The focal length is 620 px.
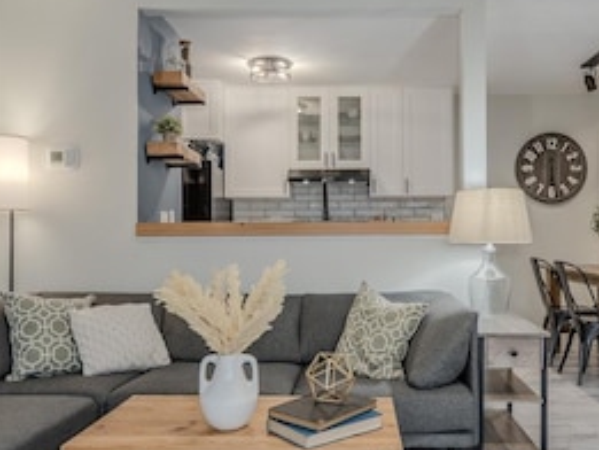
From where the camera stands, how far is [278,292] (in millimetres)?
1895

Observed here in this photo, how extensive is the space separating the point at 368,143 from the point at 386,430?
4.22m

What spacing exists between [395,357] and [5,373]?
182 cm

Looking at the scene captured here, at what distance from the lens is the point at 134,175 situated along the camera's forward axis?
3.79 metres

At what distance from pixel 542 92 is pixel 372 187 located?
2.19 metres

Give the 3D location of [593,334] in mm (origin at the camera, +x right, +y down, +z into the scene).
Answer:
(2116, 782, 4194)

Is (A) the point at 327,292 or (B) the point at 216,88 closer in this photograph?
(A) the point at 327,292

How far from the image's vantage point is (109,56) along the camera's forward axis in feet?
12.5

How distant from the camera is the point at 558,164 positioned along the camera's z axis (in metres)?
6.20

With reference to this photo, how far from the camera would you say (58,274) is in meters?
3.82

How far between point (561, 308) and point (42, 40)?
3977 mm

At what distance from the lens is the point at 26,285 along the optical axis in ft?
12.7

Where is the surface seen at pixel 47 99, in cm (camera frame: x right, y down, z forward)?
(-146, -73, 385)

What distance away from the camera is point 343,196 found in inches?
238

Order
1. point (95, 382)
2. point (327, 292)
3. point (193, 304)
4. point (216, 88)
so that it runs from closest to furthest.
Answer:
point (193, 304)
point (95, 382)
point (327, 292)
point (216, 88)

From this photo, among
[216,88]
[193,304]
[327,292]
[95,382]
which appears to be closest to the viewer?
[193,304]

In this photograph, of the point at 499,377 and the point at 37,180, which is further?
the point at 37,180

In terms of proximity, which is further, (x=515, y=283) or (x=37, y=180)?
(x=515, y=283)

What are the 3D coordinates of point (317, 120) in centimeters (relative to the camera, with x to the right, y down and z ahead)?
(21, -97, 582)

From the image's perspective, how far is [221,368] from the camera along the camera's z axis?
1833 millimetres

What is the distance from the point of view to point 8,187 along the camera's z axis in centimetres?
361

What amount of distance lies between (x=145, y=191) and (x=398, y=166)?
8.55ft

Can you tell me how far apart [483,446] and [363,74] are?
3697mm
